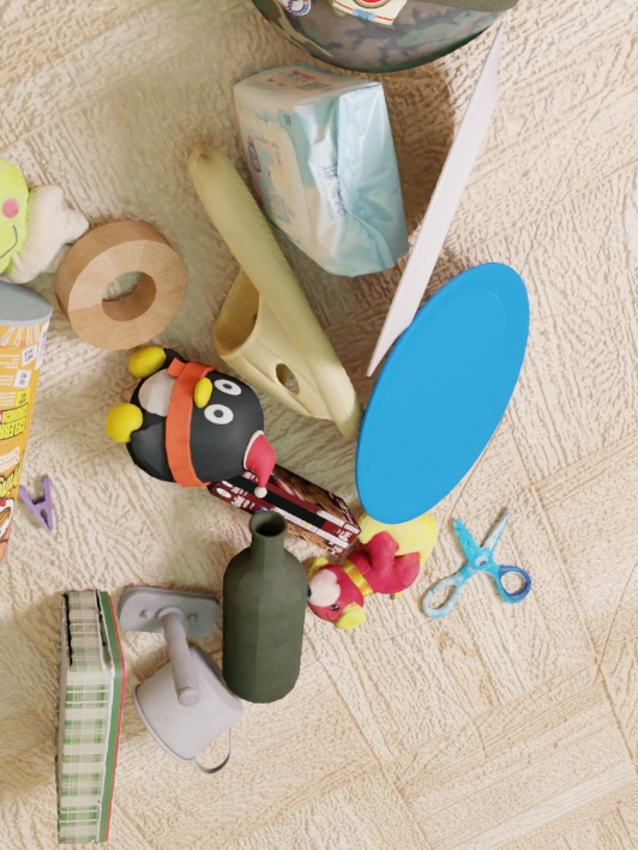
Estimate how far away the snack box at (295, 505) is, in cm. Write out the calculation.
Opposite edges: (213, 482), (349, 548)
Real size parallel to the image plane ≈ 12.7 cm
Apparent size = √((349 - 213)² + (548 - 482)²) = 151 px
Focal length ≈ 1100 px
Depth = focal length · real size / apparent size = 1100 · 12.7 / 151 = 92.5 cm
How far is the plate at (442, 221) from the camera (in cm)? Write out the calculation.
Opposite edges: (504, 24), (370, 376)
Real size parallel to the image plane ≈ 25.2 cm
Apparent size = √((504 - 370)² + (376 - 24)²) = 377 px
Depth = focal length · real size / apparent size = 1100 · 25.2 / 377 = 73.5 cm
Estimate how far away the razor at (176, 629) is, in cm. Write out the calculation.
Opposite edges: (183, 590), (184, 705)
Real size parallel to the image plane ≈ 9.8 cm
Apparent size = √((184 - 183)² + (705 - 590)²) = 115 px
Depth = focal length · real size / apparent size = 1100 · 9.8 / 115 = 93.7 cm
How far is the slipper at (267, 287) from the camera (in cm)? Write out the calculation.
Opposite edges: (197, 148), (348, 438)
Real size parallel to the image plane ≈ 24.0 cm
Apparent size = √((348 - 197)² + (438 - 148)²) = 327 px
Depth = focal length · real size / apparent size = 1100 · 24.0 / 327 = 80.7 cm
